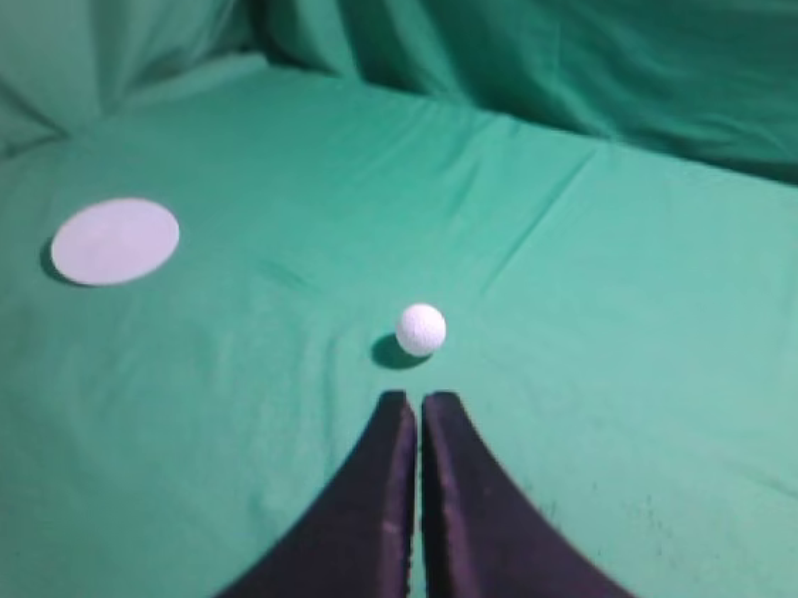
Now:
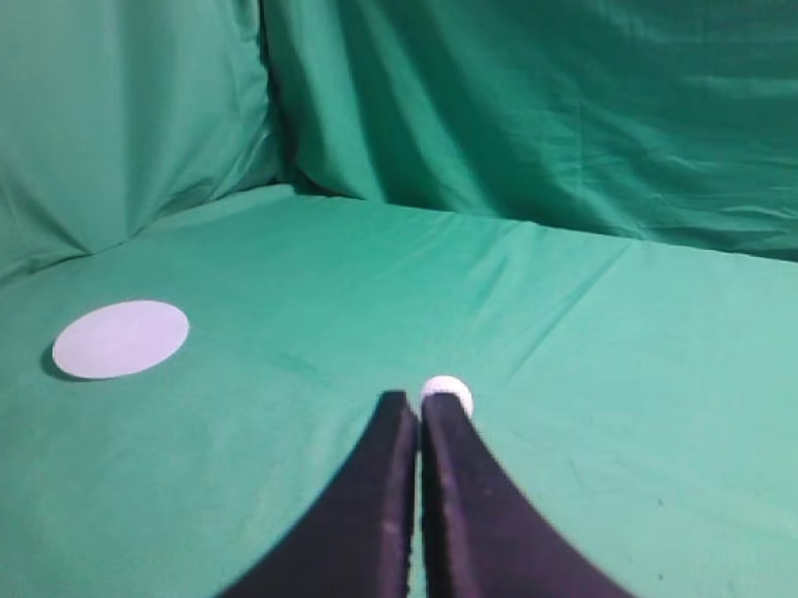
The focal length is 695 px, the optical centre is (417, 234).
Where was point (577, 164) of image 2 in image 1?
[554, 58]
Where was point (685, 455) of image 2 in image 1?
[625, 377]
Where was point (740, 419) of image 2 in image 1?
[675, 343]
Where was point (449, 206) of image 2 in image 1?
[424, 89]
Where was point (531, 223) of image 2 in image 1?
[506, 117]
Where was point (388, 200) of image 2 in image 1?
[363, 78]
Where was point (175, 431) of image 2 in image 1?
[179, 342]
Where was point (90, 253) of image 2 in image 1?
[66, 134]
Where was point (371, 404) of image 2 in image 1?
[355, 319]
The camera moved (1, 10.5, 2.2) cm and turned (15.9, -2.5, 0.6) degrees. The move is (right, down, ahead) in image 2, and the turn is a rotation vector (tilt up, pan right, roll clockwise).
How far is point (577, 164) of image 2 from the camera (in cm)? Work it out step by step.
Match in image 1: (554, 58)
Lens distortion: small
Corrected for the turn = (554, 58) rotated by (-15.9, 2.5, -0.6) degrees = (580, 252)
Parallax in y = 252 - 164 = 88 px
Pixels from centre = 252 - 234 = 18 px
Depth = (focal length * move down - pixels from centre * move ahead) / parallax = (695 * 10.5 - 18 * 2.2) / 88 = (7297.5 - 39.6) / 88 = 7257.9 / 88 = 82.5 cm
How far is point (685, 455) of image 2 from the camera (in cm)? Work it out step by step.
Match in image 1: (625, 377)
Lens distortion: small
Corrected for the turn = (625, 377) rotated by (-15.9, 2.5, -0.6) degrees = (685, 598)
Parallax in y = 598 - 455 = 143 px
Pixels from centre = 598 - 234 = 364 px
Depth = (focal length * move down - pixels from centre * move ahead) / parallax = (695 * 10.5 - 364 * 2.2) / 143 = (7297.5 - 800.8) / 143 = 6496.7 / 143 = 45.4 cm
